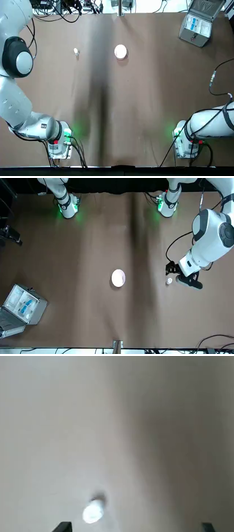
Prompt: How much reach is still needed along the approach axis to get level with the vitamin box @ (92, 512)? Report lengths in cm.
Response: Approx. 26 cm.

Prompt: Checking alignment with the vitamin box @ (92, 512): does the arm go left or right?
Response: Left.

